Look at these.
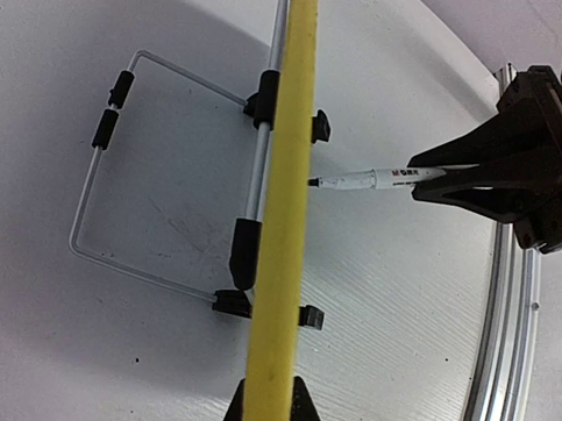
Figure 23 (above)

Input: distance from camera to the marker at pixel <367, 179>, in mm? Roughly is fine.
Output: 197
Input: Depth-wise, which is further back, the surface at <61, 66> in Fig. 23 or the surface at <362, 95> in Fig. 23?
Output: surface at <362, 95> in Fig. 23
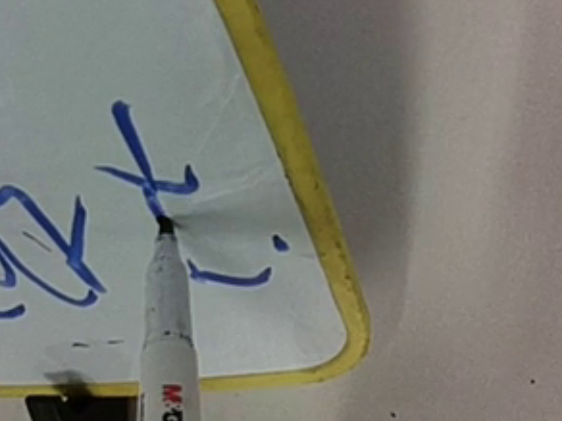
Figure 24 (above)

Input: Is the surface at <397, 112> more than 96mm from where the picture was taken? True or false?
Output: True.
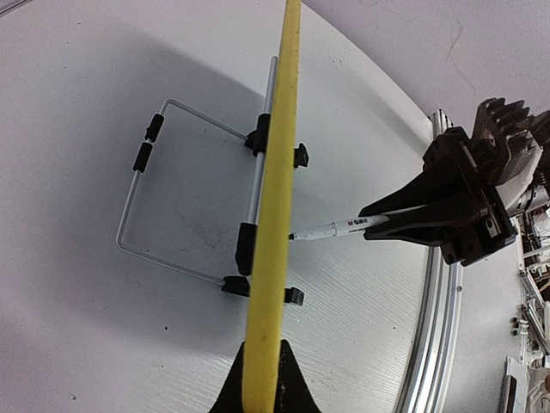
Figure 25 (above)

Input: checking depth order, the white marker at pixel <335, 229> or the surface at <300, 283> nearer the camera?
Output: white marker at pixel <335, 229>
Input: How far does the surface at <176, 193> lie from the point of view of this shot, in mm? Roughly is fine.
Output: 260
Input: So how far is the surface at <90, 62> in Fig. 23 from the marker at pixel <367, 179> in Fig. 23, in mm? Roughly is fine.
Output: 214
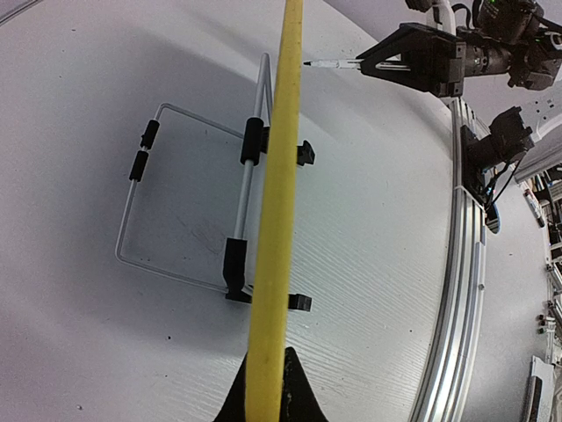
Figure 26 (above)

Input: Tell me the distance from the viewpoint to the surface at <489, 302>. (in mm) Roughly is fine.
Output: 396
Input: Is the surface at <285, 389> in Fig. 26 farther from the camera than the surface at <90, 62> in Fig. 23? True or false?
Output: False.
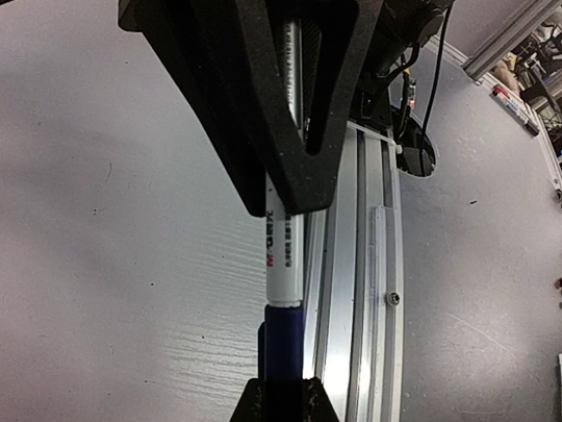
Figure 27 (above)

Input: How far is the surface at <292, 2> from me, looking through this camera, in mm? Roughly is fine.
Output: 88
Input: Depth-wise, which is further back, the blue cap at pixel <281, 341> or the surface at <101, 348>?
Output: surface at <101, 348>
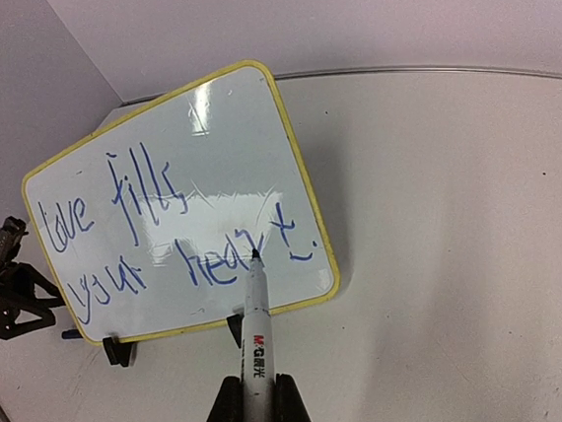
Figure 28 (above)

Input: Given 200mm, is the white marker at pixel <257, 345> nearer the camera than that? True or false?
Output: True.
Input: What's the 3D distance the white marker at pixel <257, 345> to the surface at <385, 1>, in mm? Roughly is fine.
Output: 528
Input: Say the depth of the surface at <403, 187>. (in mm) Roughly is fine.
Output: 350
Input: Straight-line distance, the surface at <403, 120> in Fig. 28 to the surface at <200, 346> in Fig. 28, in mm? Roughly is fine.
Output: 359
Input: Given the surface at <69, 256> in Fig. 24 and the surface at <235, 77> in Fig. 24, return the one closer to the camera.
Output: surface at <235, 77> in Fig. 24
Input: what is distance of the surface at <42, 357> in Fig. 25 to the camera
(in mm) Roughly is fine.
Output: 153
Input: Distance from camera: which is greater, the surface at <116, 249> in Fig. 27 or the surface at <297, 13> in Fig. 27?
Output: surface at <116, 249> in Fig. 27
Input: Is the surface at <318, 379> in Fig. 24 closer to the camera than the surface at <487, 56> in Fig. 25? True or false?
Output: True.
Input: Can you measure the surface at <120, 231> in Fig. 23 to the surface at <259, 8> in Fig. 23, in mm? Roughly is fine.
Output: 267
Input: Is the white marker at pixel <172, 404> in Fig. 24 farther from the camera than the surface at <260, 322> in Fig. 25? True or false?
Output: True.
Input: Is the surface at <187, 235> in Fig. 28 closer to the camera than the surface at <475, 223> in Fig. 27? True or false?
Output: True.
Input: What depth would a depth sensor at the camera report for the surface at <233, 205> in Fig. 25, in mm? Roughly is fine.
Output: 285
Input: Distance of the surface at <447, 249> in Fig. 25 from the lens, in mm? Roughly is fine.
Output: 207
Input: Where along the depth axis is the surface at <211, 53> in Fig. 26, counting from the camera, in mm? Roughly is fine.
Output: 341
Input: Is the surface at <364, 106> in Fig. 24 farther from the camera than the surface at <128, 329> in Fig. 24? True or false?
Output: True.
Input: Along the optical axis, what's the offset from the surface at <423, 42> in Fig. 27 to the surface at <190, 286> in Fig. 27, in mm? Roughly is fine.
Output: -90
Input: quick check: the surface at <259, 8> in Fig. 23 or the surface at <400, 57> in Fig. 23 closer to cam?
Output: surface at <259, 8> in Fig. 23
